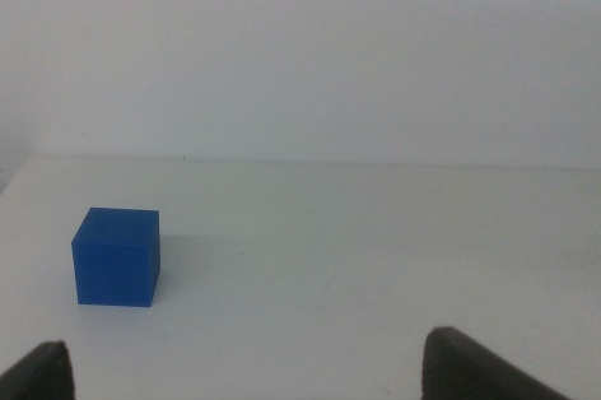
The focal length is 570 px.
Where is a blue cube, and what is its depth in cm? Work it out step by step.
Position in the image: (116, 241)
Edge pixels: (113, 305), (117, 209)
Size in pixels = sqrt((117 - 113)^2 + (305 - 209)^2) = 96 px
Actual size ≈ 6.9 cm
Distance from the camera = focal length * actual size / size in pixels = 570 * 6.9 / 96 = 41.0 cm
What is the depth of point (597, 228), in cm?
52.9
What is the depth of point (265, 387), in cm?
34.8
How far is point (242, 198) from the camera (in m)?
0.57
